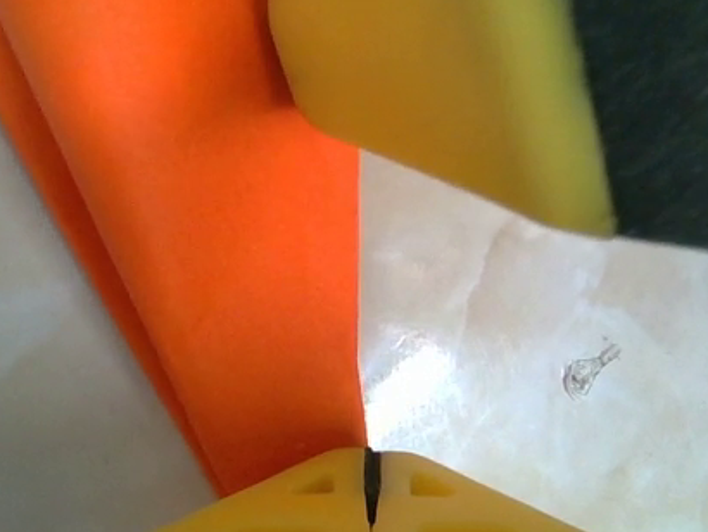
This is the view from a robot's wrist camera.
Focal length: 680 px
I want to know how far point (372, 387) is from point (158, 358). Answer in cm.
3
Depth of point (610, 427) from the viewer, in cm?
12
Tell me the distance from the viewpoint to point (406, 52). Answer in cm.
6
Give the depth of point (372, 387) relative to the camera. Answer in cm.
10
i need the depth for point (52, 432)
Answer in cm.
8
Report the depth value at point (289, 289). Answer in cm.
9
Less than 4 cm from the camera: is that where point (158, 358) is? (Y/N)
N
How far does point (133, 113) lie from the point of view of this shot, in cm?
7
